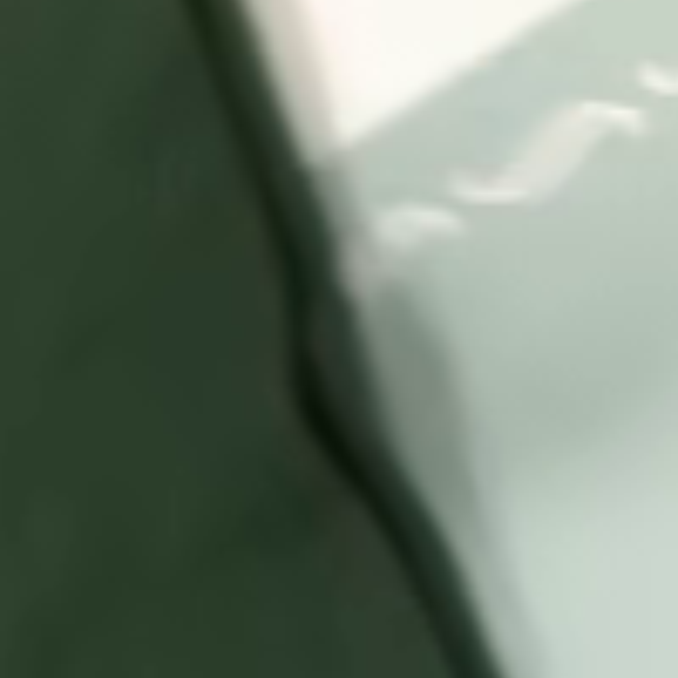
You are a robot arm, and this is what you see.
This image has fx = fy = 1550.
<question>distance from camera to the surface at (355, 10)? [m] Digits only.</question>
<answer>0.278</answer>
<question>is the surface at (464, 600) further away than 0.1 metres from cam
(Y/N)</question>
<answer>Y</answer>
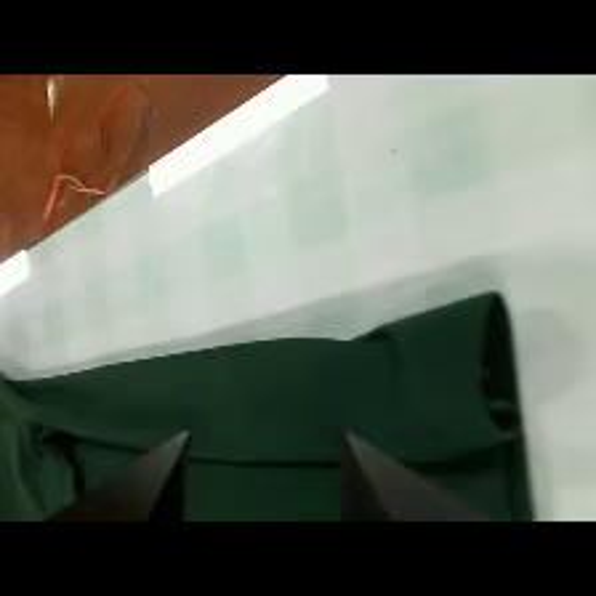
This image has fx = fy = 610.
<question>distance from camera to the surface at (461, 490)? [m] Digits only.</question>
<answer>0.275</answer>
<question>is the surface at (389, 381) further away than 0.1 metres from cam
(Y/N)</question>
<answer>Y</answer>
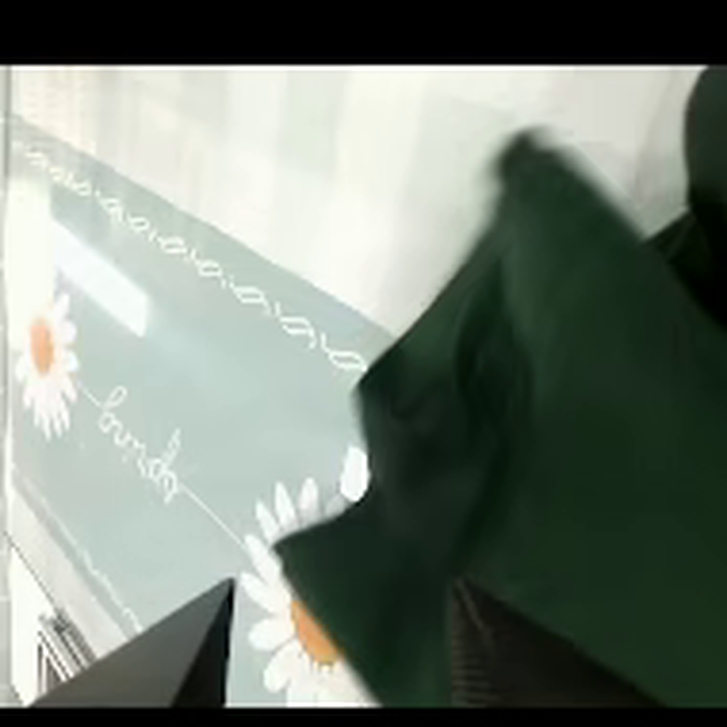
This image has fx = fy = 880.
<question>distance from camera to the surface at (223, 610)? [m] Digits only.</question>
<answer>0.172</answer>
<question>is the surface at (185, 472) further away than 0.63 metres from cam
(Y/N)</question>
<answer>N</answer>
